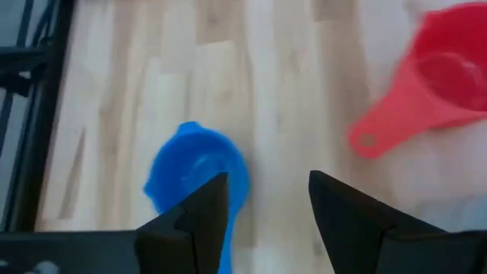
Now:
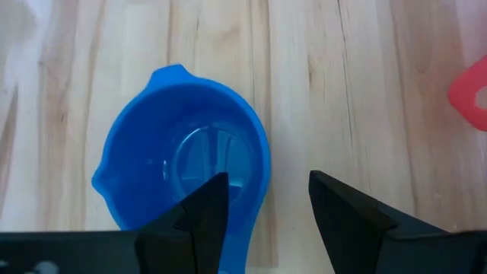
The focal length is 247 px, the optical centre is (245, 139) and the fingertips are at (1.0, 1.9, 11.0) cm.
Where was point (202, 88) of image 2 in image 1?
[208, 134]
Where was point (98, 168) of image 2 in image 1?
[147, 183]
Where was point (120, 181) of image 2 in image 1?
[160, 191]
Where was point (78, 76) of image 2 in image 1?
[125, 123]
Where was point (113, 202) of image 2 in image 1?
[157, 204]
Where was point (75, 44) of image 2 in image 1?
[124, 100]
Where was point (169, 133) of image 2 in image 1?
[188, 162]
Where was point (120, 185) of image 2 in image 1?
[160, 193]
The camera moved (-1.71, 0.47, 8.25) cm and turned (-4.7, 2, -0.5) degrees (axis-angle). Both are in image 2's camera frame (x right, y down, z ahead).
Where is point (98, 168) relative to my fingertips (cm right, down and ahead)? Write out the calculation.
Same point in image 1: (147, 183)
Lens distortion: small
Without the rotation = (147, 183) rotated by (4.7, -2, 0.5) degrees = (138, 162)
Parallax in x = 138 - 98 = 40 px
Pixels from centre = 138 - 245 = -107 px
Depth = (focal length * move right - pixels from centre * move ahead) / parallax = (247 * (-1.71) - (-107) * 8.25) / 40 = (-422.37 - (-882.75)) / 40 = 460.38 / 40 = 11.5 cm
Right of the camera = (x - centre x) * depth / focal length = (98 - 245) * 11.5 / 247 = -6.8 cm
Down from the camera = (y - centre y) * depth / focal length = (168 - 139) * 11.5 / 247 = 1.4 cm
Offset = (right, down, depth) - fingertips = (-6.8, 1.4, 11.5) - (1.0, 1.9, 11.0) = (-7.8, -0.5, 0.5) cm
Between the fingers? no
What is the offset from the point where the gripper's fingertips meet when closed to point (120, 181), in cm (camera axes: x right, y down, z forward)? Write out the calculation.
Same point in image 1: (160, 191)
Lens distortion: small
Without the rotation = (160, 191) rotated by (4.7, -2, 0.5) degrees = (151, 170)
Parallax in x = 151 - 120 = 31 px
Pixels from centre = 151 - 245 = -94 px
Depth = (focal length * move right - pixels from centre * move ahead) / parallax = (247 * (-1.71) - (-94) * 8.25) / 31 = (-422.37 - (-775.5)) / 31 = 353.13 / 31 = 11.4 cm
Right of the camera = (x - centre x) * depth / focal length = (120 - 245) * 11.4 / 247 = -5.8 cm
Down from the camera = (y - centre y) * depth / focal length = (181 - 139) * 11.4 / 247 = 1.9 cm
Offset = (right, down, depth) - fingertips = (-5.8, 1.9, 11.4) - (1.0, 1.9, 11.0) = (-6.8, 0.0, 0.4) cm
Between the fingers? no
